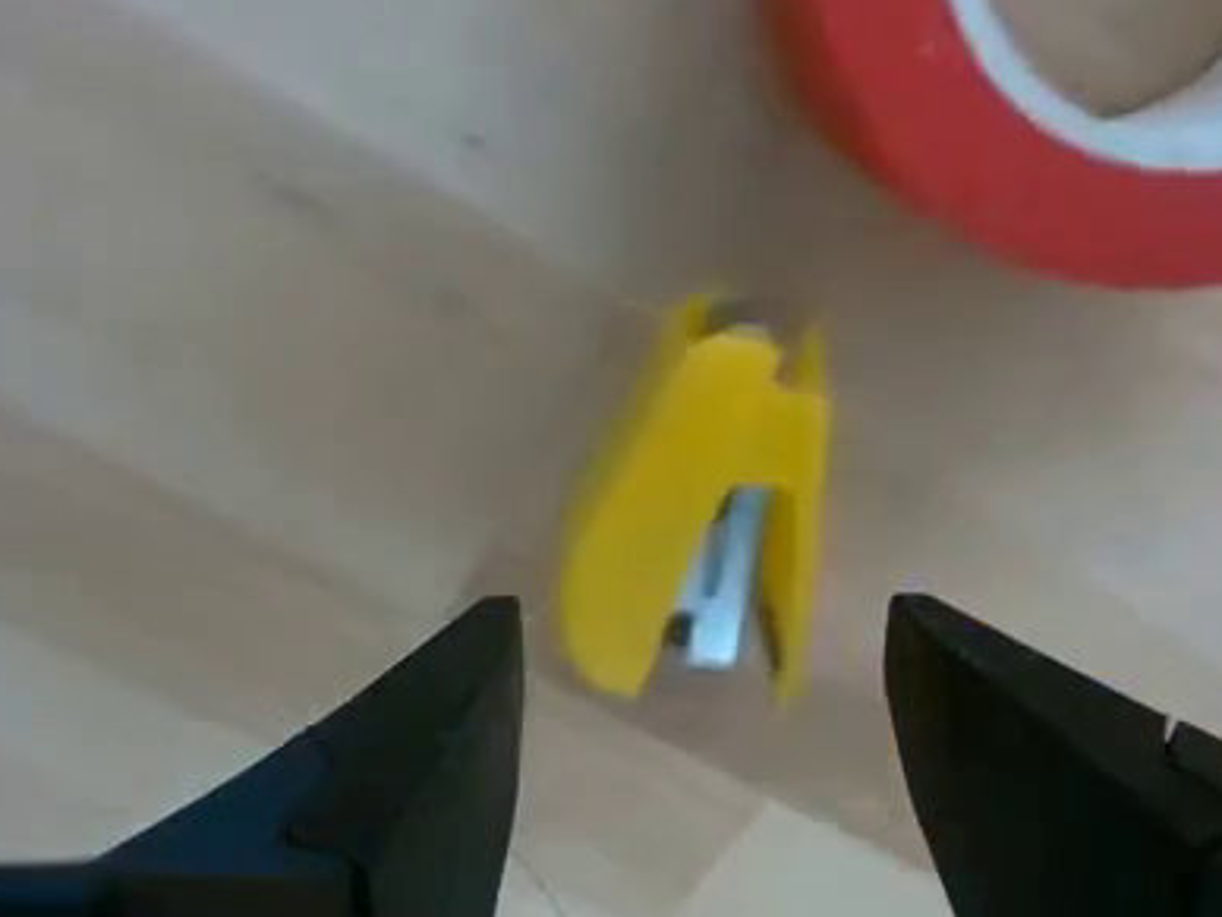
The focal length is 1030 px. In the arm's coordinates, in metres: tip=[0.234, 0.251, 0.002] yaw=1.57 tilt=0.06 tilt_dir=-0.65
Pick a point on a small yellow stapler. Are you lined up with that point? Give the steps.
Small yellow stapler: at (707, 515)
Spot straight below the gripper: (730, 642)
Offset right in the picture ≈ -0.003 m
Offset up in the picture ≈ 0.017 m
Picture right, in the arm's axes = (cos(yaw), sin(yaw)) = (cos(1.57), sin(1.57)) = (0.001, 1.000)
Picture up, in the arm's axes = (-sin(yaw), cos(yaw)) = (-1.000, 0.001)
Move = offset right * picture right + offset up * picture up = -0.003 * (0.001, 1.000) + 0.017 * (-1.000, 0.001) = (-0.017, -0.003) m
Goal = tip + move = (0.234, 0.251) + (-0.017, -0.003) = (0.217, 0.248) m
Distance to move = sqrt((-0.017)^2 + (-0.003)^2) = 0.017 m
Lined up (within 0.02 m)? 0.017 < 0.02, so yes
